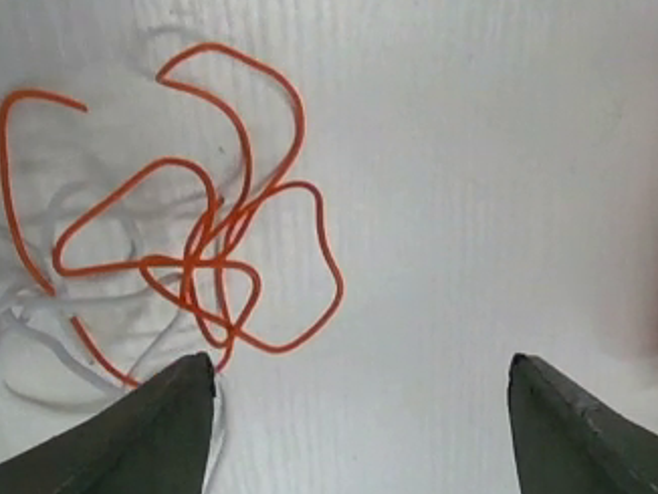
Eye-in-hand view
I'm wondering how far the surface at (277, 365) is from the surface at (519, 198). Measure in millimetres.
100
What distance is the surface at (422, 275) from the camera at? Measure in millimetres.
268
Which of these is closer to the viewer: the surface at (37, 160) or the surface at (519, 198)?
surface at (37, 160)
